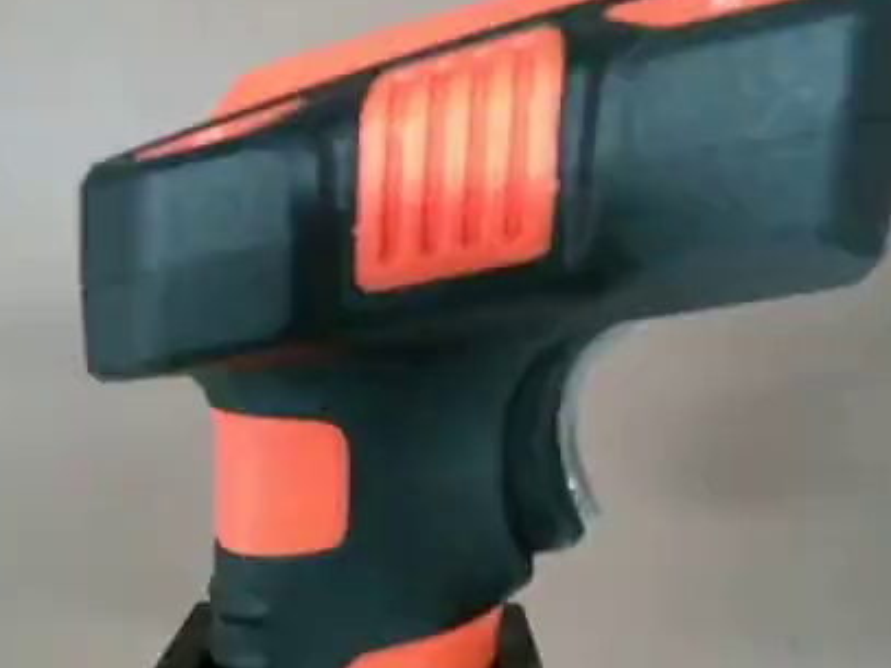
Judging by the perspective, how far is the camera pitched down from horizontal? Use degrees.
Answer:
78
